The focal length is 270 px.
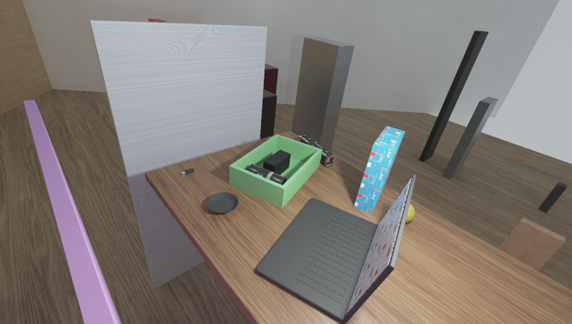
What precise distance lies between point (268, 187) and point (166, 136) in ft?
1.947

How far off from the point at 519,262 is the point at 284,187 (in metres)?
0.675

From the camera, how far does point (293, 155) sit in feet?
3.513

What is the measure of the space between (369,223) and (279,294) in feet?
1.142

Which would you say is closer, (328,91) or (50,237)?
(50,237)

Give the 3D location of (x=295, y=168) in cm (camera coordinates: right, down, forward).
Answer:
(3.4, 2.4, 101.3)

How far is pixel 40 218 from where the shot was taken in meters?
1.839

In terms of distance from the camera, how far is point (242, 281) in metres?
0.599

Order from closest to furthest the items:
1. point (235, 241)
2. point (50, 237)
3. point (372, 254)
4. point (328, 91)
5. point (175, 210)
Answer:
1. point (372, 254)
2. point (235, 241)
3. point (175, 210)
4. point (50, 237)
5. point (328, 91)

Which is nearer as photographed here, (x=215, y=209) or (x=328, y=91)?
(x=215, y=209)

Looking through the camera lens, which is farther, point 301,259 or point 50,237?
point 50,237

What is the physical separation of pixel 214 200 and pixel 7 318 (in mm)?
1398

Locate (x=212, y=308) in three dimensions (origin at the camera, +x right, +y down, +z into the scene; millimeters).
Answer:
(-399, 790, 1453)

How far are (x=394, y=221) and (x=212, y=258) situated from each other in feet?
1.401

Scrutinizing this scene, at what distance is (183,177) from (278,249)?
0.426 metres

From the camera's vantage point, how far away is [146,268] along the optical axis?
1.610m

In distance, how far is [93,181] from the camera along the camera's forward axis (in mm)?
2219

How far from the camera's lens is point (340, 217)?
79.3cm

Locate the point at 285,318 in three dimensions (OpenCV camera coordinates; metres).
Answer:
(-0.001, 0.315, 0.539)

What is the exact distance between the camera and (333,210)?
2.689 ft

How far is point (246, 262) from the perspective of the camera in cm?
64.2

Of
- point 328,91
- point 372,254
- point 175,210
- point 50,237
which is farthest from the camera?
point 328,91

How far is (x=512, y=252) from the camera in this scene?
5.814 feet
